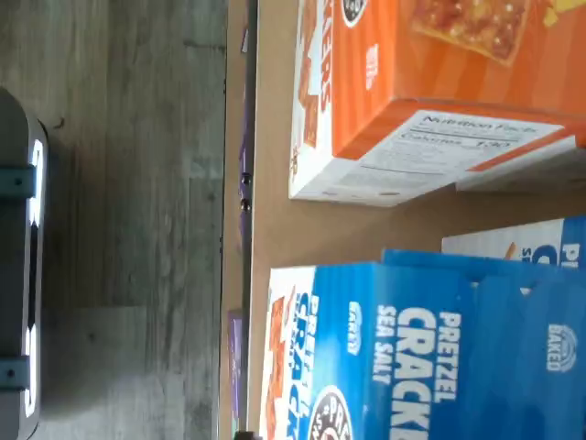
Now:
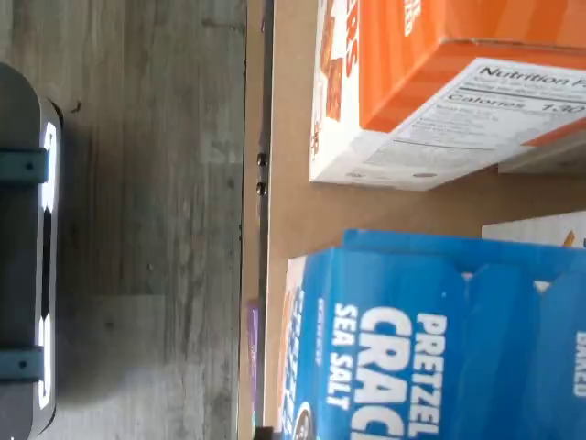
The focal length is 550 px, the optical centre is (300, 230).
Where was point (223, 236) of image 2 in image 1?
[204, 248]
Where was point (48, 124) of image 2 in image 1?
[36, 141]
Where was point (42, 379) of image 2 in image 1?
[28, 388]
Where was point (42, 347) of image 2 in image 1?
[28, 357]
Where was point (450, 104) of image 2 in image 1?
[404, 141]
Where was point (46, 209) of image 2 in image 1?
[33, 223]
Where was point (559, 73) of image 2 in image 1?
[484, 120]
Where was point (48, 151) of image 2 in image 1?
[35, 167]
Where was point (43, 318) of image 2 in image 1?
[29, 329]
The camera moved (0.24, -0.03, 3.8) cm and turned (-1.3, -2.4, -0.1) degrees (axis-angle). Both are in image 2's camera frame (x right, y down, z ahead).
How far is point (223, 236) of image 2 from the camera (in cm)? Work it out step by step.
Same point in image 1: (204, 248)
Lens distortion: small
Without the rotation = (204, 248) rotated by (1.3, 2.4, 0.1) degrees = (228, 235)
Shift in x = 228 - 223 = 5 px, too small to triangulate
Depth ~ 104.1 cm
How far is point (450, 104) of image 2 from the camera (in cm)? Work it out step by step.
Same point in image 1: (404, 141)
Lens distortion: small
Without the rotation = (404, 141) rotated by (1.3, 2.4, 0.1) degrees = (429, 127)
Shift in y = 127 - 104 = 23 px
Pixels from centre = 127 - 230 = -103 px
Depth = (focal length * move down - pixels from centre * move ahead) / shift = (550 * (-0.03) - (-103) * 3.8) / 23 = (-16.5 - (-391.4)) / 23 = 374.9 / 23 = 16.3 cm
